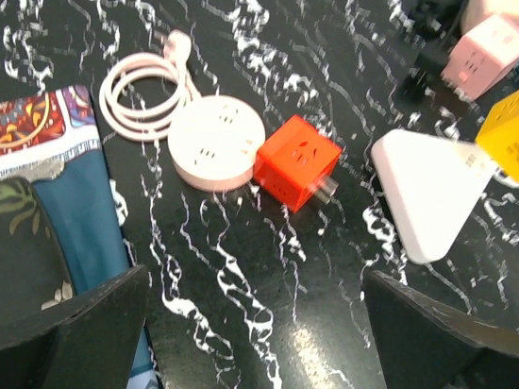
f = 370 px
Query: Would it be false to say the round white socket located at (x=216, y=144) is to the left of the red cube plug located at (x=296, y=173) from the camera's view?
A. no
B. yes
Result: A. no
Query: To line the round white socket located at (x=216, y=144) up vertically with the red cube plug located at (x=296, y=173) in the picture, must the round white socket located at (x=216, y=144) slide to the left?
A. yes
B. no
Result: B. no
